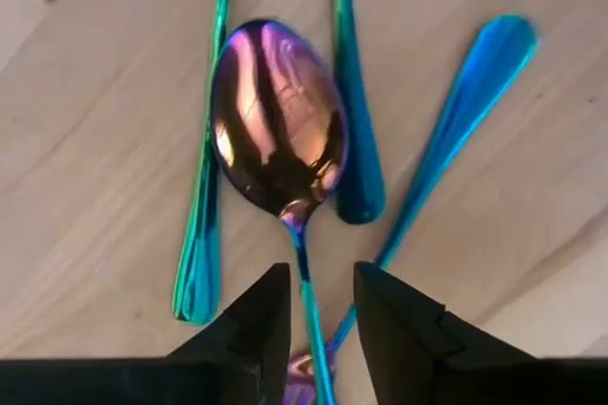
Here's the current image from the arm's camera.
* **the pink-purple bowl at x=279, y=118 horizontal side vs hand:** left
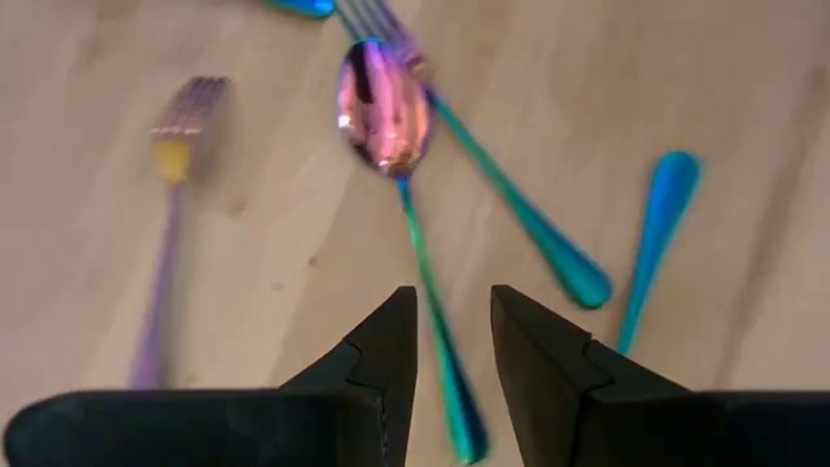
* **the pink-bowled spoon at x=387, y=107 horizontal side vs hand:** left
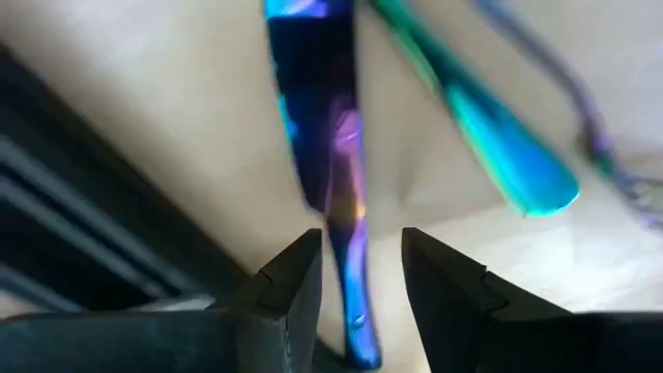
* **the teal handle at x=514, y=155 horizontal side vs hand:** right
